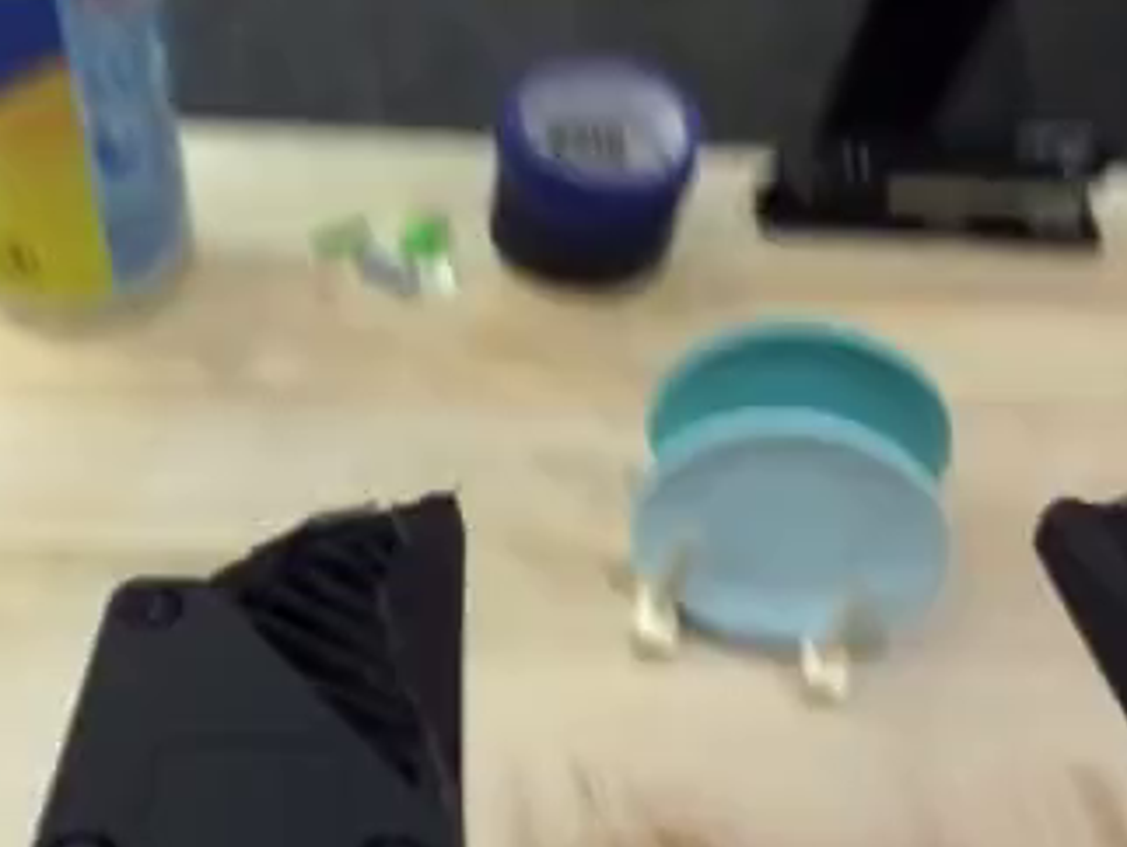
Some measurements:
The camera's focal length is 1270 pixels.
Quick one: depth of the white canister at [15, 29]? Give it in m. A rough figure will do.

0.46

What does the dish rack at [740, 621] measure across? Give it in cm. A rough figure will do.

11

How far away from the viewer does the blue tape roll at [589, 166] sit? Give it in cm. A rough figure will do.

58

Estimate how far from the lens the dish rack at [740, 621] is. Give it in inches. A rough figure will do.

20

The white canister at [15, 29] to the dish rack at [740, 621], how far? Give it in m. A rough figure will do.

0.35

